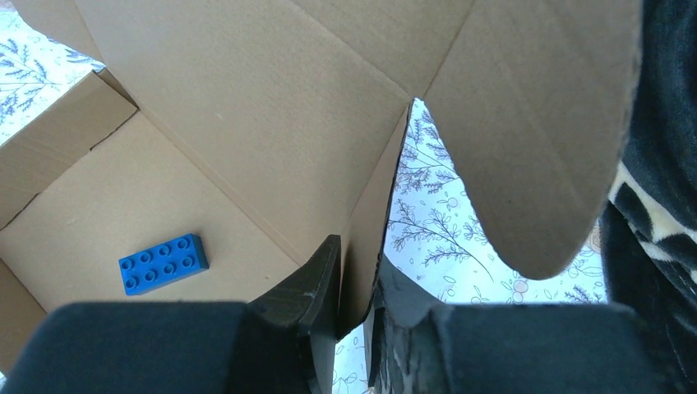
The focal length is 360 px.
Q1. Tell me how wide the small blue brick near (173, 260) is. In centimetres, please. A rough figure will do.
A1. 3 cm

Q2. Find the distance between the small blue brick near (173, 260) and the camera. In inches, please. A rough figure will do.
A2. 12 in

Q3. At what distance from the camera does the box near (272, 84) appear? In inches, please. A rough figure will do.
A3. 5 in

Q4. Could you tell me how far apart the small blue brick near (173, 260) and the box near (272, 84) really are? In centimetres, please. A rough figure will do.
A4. 22 cm

